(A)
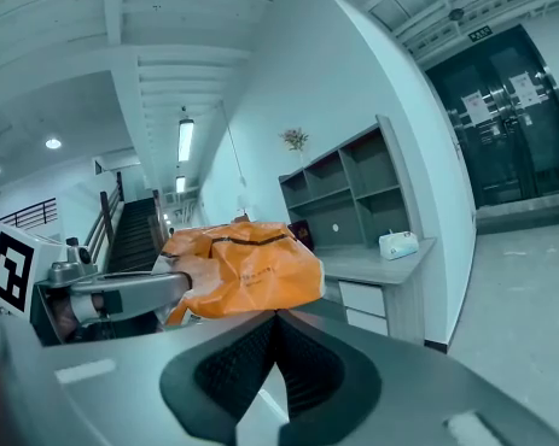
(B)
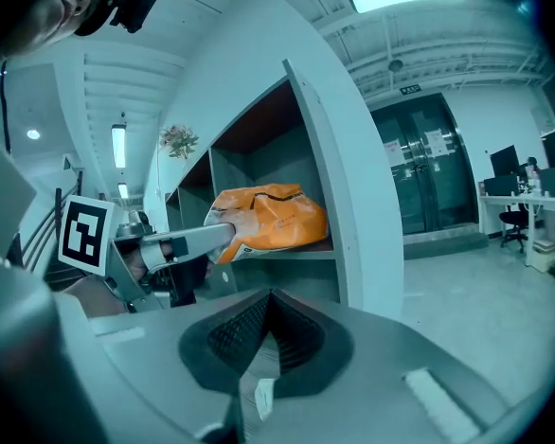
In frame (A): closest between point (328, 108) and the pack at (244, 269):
The pack at (244, 269)
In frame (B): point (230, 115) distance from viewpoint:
427 millimetres
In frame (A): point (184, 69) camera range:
1468 millimetres
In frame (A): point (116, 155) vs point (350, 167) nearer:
Point (350, 167)
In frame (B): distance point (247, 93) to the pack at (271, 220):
476 millimetres
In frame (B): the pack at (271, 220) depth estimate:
162 millimetres
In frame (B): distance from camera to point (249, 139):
327 millimetres
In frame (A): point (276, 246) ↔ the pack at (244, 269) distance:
43 millimetres
